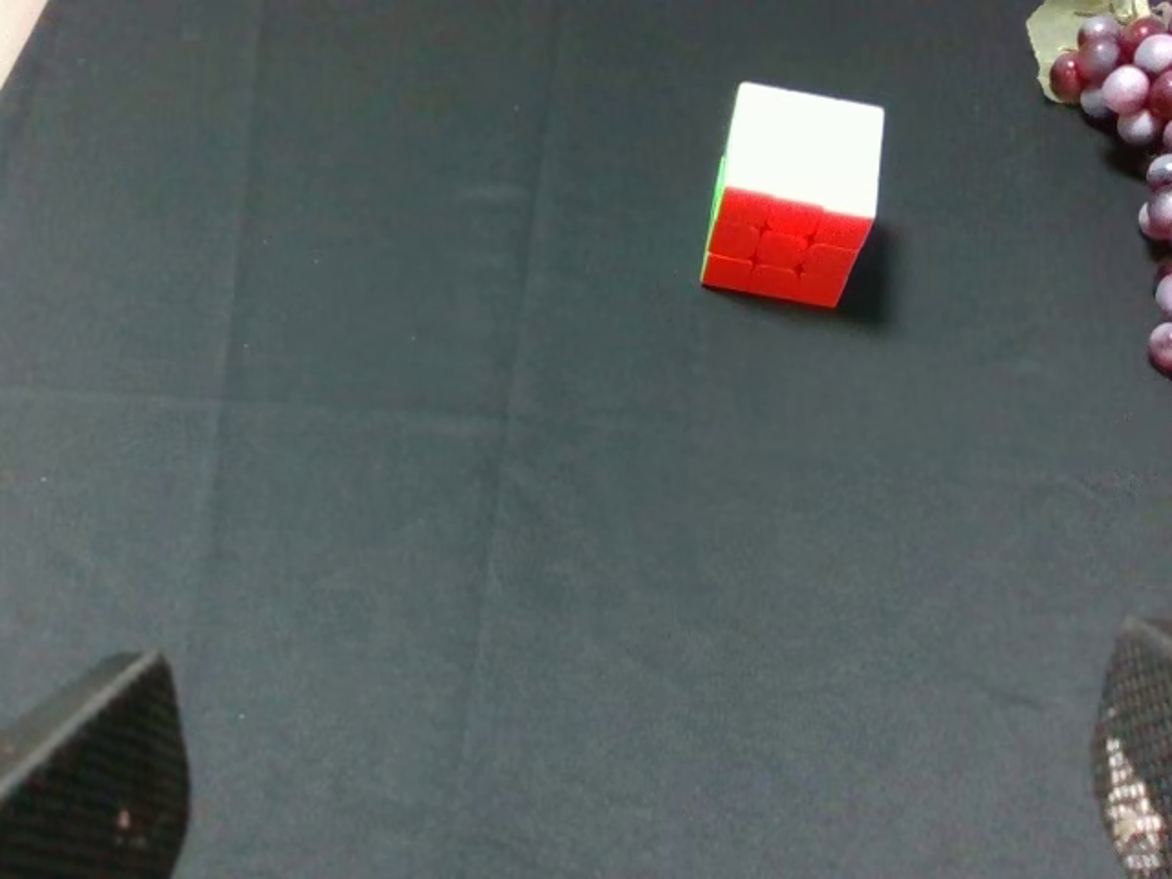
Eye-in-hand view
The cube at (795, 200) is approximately 58 mm in width.
